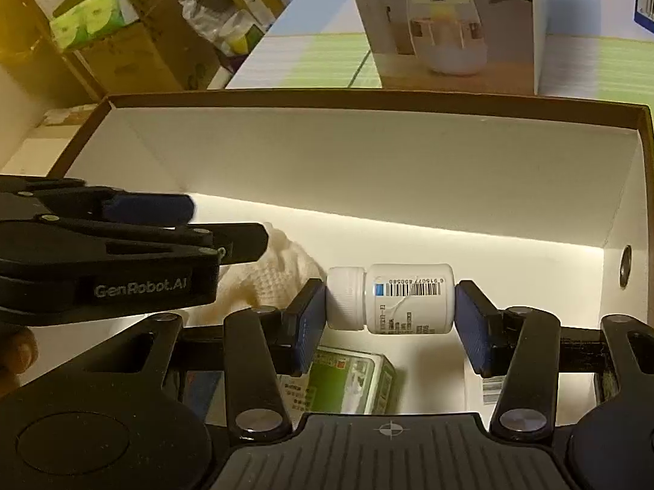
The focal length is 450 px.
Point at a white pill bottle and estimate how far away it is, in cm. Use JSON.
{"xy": [397, 299], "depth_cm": 13.1}
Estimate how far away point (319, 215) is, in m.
0.32
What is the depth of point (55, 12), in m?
0.83
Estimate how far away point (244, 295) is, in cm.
23.0
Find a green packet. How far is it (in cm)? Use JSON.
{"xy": [350, 379], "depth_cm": 21.0}
